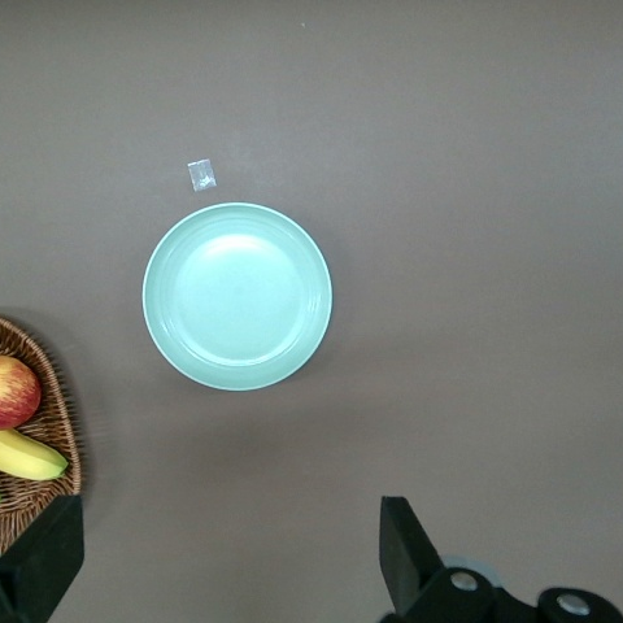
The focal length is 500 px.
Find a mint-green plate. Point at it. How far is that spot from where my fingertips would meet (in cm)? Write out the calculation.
Where the fingertips would meet: pixel (233, 507), depth ≈ 16.4 cm
Mint-green plate: pixel (236, 284), depth ≈ 54.5 cm
Forward = object depth - fingertip depth = 54.5 - 16.4 = 38.1 cm
Right of the fingertips ≈ -2.0 cm
Down from the fingertips ≈ -9.7 cm
Total distance = √(forward² + right² + down²) = √(38.1² + (-2.0)² + (-9.7)²) = 39.4 cm
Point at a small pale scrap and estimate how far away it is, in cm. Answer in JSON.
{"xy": [201, 171], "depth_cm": 53.6}
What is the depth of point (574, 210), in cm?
54.4
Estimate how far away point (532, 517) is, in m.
0.58
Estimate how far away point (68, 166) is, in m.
0.53
